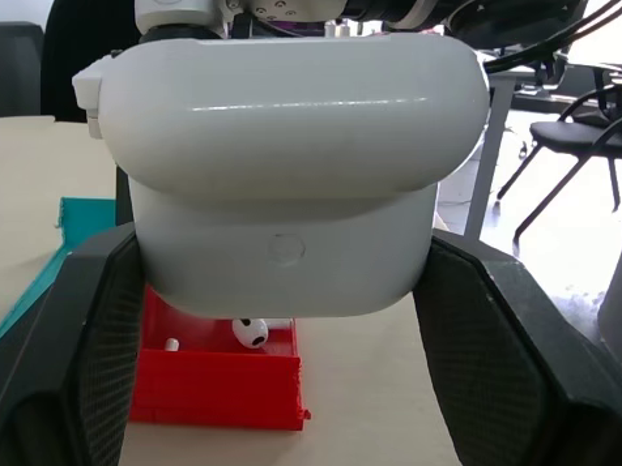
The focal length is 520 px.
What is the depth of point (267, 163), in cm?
7.2
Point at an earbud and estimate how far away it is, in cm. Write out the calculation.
Location: (251, 330)
Edges: (234, 333), (268, 333)
Size in the image = 268 - 234 = 34 px
Physical size ≈ 1.7 cm
Depth = focal length · physical size / size in the image = 520 · 1.7 / 34 = 26.0 cm
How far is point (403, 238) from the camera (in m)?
0.083
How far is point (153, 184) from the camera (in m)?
0.078
